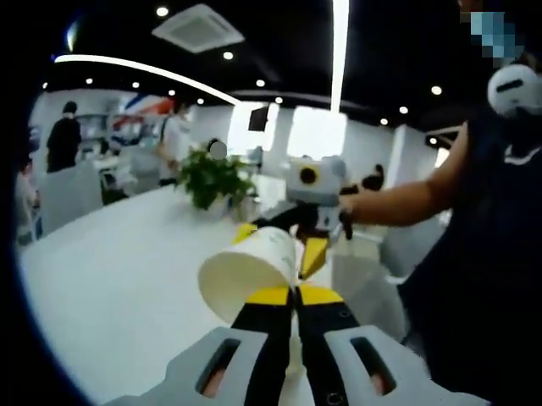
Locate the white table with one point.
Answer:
[110, 279]

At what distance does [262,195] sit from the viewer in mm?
1306

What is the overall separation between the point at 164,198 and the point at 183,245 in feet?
1.811

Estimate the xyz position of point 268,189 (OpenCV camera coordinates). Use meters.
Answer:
(-0.170, -0.150, 1.481)

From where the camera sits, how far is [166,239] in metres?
0.556

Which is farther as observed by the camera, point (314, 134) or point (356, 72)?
point (314, 134)

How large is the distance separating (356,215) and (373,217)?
0.034m

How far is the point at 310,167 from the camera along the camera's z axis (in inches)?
9.59

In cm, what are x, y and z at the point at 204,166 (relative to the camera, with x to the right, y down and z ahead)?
(-36.4, -18.1, 70.6)

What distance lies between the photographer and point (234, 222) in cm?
82.1

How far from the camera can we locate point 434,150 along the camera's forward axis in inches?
141.67

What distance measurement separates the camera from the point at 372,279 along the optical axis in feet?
1.255

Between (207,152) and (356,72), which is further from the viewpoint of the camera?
(356,72)

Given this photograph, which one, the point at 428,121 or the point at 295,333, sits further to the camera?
the point at 428,121

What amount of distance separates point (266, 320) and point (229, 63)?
4465mm

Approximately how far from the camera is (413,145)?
148.26 inches

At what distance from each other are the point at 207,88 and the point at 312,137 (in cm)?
342.0

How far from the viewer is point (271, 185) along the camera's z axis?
5.432 feet
